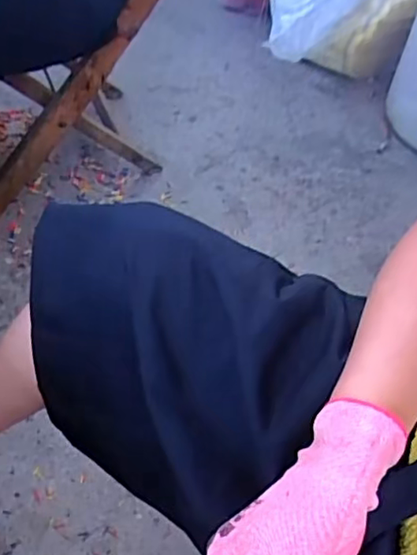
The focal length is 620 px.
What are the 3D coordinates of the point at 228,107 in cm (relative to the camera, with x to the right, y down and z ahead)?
(4.3, -37.6, 144.1)

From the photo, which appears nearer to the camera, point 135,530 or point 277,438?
point 277,438

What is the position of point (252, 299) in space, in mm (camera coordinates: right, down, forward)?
(34, 18, 490)

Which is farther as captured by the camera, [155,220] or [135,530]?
[135,530]

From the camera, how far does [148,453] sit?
589mm

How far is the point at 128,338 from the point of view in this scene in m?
0.537

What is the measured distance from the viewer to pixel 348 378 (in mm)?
357

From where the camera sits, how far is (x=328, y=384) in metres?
0.476

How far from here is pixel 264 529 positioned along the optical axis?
0.285 m

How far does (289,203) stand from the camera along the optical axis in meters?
1.299

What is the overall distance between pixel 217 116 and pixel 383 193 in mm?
400

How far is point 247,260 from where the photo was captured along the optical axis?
0.517 metres

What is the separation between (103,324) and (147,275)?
8.0 cm

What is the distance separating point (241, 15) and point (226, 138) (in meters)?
0.360

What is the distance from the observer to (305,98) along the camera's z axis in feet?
4.874

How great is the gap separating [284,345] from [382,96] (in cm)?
114.7

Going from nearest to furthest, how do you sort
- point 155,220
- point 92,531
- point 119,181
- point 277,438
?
point 277,438 → point 155,220 → point 92,531 → point 119,181

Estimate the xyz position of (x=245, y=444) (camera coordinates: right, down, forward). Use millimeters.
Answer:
(30, 137, 497)

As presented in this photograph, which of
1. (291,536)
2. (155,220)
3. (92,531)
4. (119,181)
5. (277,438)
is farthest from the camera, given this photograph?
(119,181)

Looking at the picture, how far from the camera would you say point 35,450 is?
3.033 ft

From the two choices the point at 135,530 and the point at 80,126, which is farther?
the point at 80,126

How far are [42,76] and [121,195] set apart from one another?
305 mm

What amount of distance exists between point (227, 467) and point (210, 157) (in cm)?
92.7
